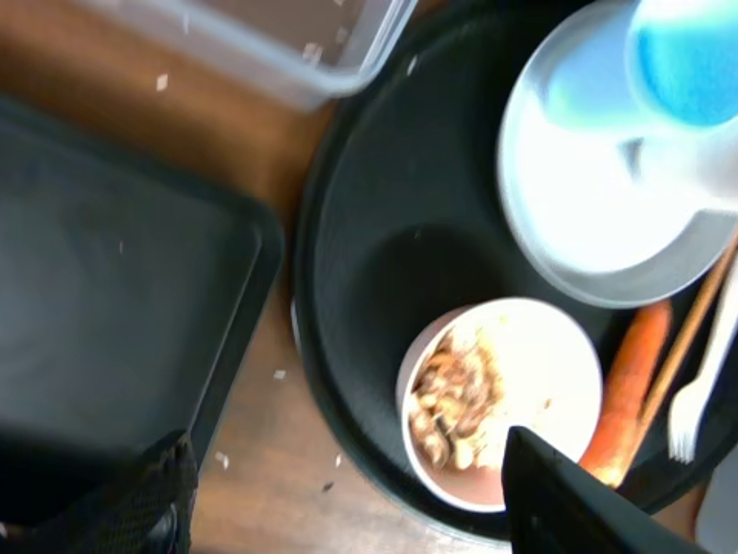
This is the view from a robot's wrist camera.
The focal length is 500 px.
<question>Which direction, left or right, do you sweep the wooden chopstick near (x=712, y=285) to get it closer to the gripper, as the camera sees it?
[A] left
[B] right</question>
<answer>A</answer>
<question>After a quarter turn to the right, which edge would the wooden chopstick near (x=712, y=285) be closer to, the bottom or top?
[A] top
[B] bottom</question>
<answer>B</answer>
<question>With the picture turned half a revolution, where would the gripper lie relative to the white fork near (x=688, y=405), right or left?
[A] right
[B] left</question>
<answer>A</answer>
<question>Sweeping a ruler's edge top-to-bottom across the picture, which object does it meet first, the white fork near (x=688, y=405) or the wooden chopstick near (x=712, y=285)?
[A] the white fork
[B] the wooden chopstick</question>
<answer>B</answer>
